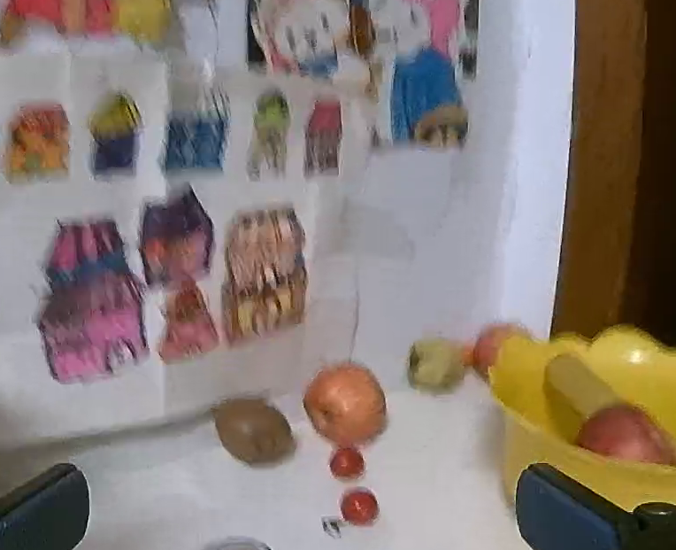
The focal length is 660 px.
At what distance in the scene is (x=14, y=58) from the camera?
362 millimetres

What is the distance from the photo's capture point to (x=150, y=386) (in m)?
0.466

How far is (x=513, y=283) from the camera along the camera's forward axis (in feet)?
2.375

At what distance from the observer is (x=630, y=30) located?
57.5 centimetres

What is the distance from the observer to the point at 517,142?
0.693 metres

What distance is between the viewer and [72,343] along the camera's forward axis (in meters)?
0.429

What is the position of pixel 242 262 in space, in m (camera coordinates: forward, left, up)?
(0.505, 0.073, 0.010)

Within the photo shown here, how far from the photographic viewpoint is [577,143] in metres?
0.638

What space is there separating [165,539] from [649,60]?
595 mm

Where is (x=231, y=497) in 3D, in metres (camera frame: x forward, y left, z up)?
(0.446, 0.074, -0.156)

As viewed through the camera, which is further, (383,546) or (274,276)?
(274,276)

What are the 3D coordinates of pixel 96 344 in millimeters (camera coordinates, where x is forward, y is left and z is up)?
(440, 168, -47)

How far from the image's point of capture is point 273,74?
19.13 inches

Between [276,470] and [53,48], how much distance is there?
34.2 cm

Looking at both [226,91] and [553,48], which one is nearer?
[226,91]

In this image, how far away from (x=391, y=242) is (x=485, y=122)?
6.68 inches

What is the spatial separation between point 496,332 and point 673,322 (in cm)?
26.9

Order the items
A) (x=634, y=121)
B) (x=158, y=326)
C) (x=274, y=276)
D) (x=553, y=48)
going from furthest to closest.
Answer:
1. (x=553, y=48)
2. (x=634, y=121)
3. (x=274, y=276)
4. (x=158, y=326)

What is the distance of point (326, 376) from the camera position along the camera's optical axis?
532 millimetres

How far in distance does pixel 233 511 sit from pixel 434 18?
0.458 metres

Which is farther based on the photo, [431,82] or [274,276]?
[431,82]

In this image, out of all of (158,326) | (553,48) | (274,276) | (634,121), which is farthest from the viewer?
(553,48)

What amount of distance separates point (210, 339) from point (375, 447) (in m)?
0.162
